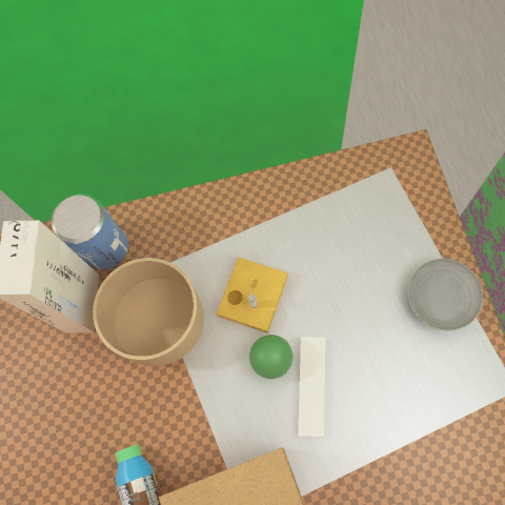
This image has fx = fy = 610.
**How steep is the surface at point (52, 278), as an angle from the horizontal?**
90°.

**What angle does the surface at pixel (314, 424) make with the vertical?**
90°.

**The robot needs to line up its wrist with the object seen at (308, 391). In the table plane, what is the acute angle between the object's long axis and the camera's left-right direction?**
87°.

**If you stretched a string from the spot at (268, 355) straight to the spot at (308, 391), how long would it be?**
80 mm.

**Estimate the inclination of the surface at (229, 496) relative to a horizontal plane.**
0°.

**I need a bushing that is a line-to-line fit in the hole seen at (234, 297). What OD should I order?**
21 mm.

